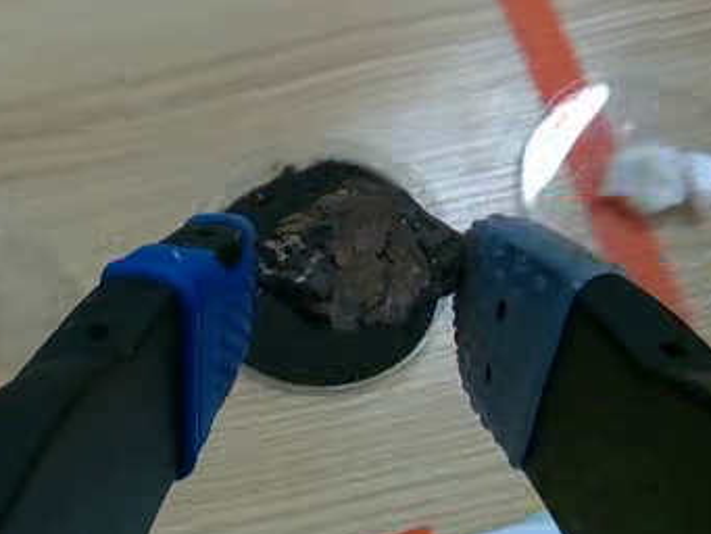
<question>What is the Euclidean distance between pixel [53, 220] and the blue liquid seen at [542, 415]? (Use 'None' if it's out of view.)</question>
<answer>None</answer>
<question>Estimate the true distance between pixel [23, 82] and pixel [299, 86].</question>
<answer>10.8cm</answer>
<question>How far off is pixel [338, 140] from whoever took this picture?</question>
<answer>30.9cm</answer>
